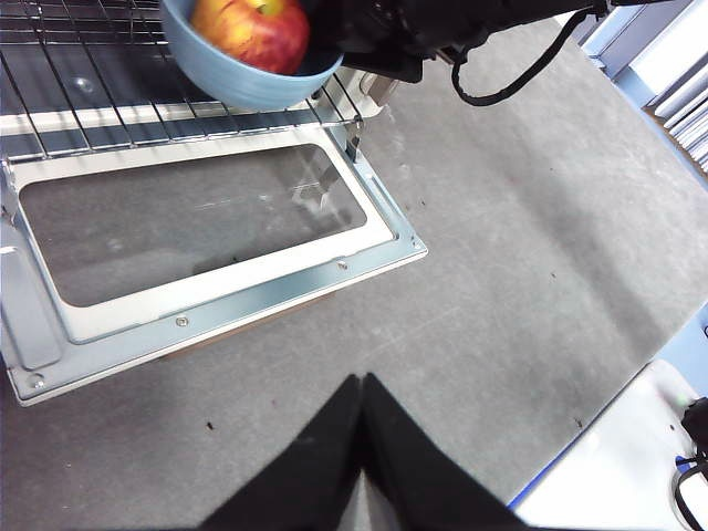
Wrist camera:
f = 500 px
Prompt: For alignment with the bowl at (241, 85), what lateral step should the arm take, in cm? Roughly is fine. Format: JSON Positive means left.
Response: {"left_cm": 8}

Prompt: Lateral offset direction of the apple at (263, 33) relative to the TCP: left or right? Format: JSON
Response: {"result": "left"}

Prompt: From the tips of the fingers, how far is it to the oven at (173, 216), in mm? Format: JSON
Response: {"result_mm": 304}

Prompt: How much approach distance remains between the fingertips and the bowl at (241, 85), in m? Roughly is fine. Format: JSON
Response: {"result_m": 0.23}

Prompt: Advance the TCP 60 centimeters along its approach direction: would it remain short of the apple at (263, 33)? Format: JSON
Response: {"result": false}

